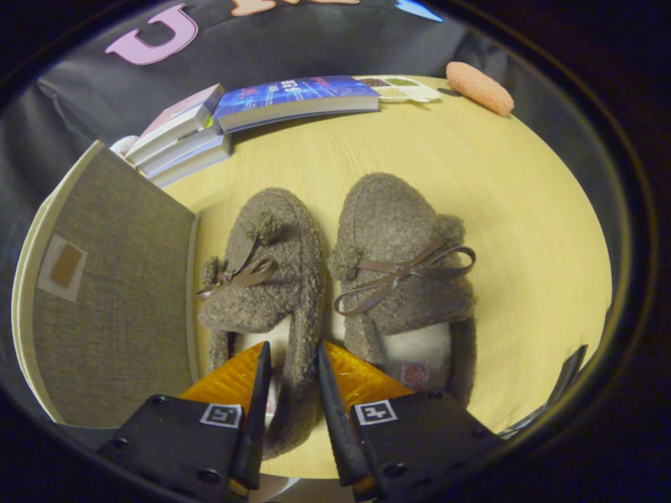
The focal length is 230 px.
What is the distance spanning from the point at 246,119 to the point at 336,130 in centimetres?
13.7

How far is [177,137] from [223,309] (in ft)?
1.043

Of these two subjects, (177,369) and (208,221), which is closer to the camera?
(177,369)

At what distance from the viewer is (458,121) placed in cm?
28.3

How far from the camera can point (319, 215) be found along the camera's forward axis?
9.15 inches

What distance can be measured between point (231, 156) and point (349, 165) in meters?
0.192

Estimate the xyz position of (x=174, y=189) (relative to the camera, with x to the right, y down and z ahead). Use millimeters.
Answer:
(-258, -122, 296)

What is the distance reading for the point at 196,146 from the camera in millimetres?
273

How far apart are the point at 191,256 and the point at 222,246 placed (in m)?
0.043

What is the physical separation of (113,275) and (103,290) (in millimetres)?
18

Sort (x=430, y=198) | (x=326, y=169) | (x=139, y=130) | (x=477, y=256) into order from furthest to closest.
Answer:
(x=139, y=130), (x=326, y=169), (x=430, y=198), (x=477, y=256)

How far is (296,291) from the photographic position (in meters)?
0.140

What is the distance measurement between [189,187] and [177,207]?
4.08 inches

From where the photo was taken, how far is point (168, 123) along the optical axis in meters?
0.247

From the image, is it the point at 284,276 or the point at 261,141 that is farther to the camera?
the point at 261,141

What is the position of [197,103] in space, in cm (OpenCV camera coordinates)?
(-22.6, -31.3, 26.7)

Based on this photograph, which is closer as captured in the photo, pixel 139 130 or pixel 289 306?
pixel 289 306

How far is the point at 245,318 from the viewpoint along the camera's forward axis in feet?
0.411

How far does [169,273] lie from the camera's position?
182mm

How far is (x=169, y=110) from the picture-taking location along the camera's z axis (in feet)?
1.007

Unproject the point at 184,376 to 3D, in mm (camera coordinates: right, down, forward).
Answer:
(-138, 137, 151)

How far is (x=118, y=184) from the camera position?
0.120 m

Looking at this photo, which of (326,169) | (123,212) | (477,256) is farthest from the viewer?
(326,169)
